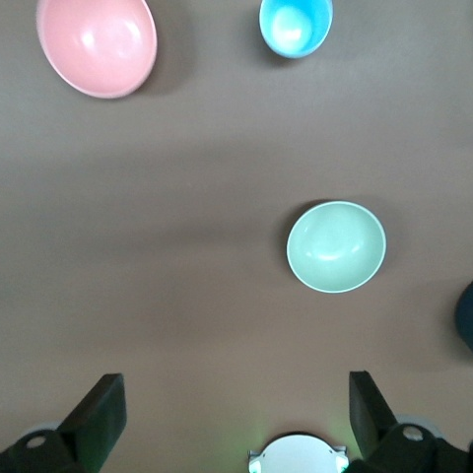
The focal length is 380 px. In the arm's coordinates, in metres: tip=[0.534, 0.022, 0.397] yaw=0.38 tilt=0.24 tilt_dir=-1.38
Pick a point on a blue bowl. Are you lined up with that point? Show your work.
Blue bowl: pixel (295, 25)
Going straight down, the gripper lands at: (265, 182)
Gap right in the picture ≈ 0.039 m
Gap up in the picture ≈ 0.198 m
Picture right, in the arm's axes = (cos(yaw), sin(yaw)) = (cos(0.38), sin(0.38)) = (0.929, 0.371)
Picture up, in the arm's axes = (-sin(yaw), cos(yaw)) = (-0.371, 0.929)
Move = gap right × picture right + gap up × picture up = 0.039 × (0.929, 0.371) + 0.198 × (-0.371, 0.929) = (-0.037, 0.198) m
Target = tip + move = (0.534, 0.022) + (-0.037, 0.198) = (0.497, 0.220) m
Distance to move = √((-0.037)² + 0.198²) = 0.201 m
Lined up (within 0.02 m)? 0.201 ≥ 0.02, so no
